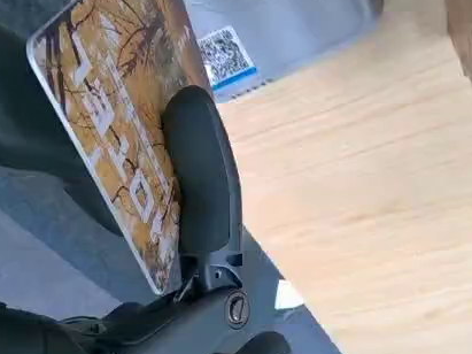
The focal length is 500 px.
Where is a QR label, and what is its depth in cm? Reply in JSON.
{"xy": [230, 64], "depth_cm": 21.1}
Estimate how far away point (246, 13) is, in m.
0.19
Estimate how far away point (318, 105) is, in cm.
26.2
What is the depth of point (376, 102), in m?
0.26
